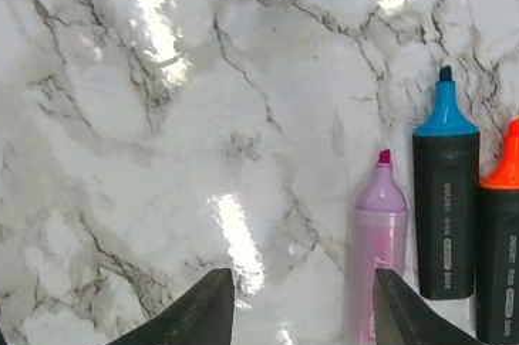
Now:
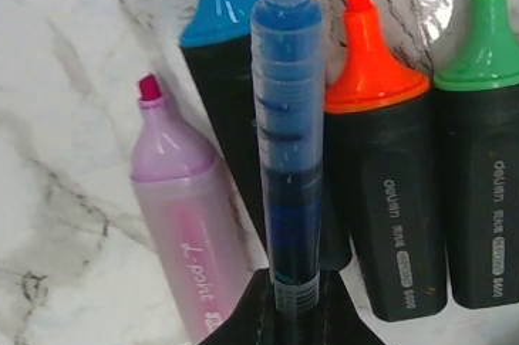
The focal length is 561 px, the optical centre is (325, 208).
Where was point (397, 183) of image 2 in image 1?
[518, 239]
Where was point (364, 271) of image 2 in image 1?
[478, 302]
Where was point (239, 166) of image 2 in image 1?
[426, 212]
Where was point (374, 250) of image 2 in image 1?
[493, 285]
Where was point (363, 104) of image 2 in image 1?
[510, 185]
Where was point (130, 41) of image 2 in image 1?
[376, 131]
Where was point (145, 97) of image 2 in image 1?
[382, 161]
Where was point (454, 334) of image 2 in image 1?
out of view
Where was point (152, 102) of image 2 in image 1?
[386, 164]
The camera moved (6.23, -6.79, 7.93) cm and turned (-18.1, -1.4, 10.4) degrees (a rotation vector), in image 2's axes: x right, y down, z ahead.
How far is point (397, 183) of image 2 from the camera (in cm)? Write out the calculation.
In image 1: (518, 239)
Lens distortion: small
Without the rotation = (518, 239) rotated by (18.1, 1.4, -10.4) degrees = (528, 19)
Disparity in y = 19 - 183 = -164 px
Pixels from centre = 19 - 208 = -189 px
Depth = (focal length × move down - pixels from centre × move ahead) / disparity = (561 × (-6.79) - (-189) × 7.93) / (-164) = (-3809.19 - (-1498.77)) / (-164) = -2310.42 / (-164) = 14.1 cm
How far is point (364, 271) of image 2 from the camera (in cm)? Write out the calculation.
In image 1: (478, 302)
Lens distortion: small
Without the rotation = (478, 302) rotated by (18.1, 1.4, -10.4) degrees = (492, 93)
Disparity in y = 93 - 271 = -178 px
Pixels from centre = 93 - 208 = -115 px
Depth = (focal length × move down - pixels from centre × move ahead) / disparity = (561 × (-6.79) - (-115) × 7.93) / (-178) = (-3809.19 - (-911.95)) / (-178) = -2897.24 / (-178) = 16.3 cm
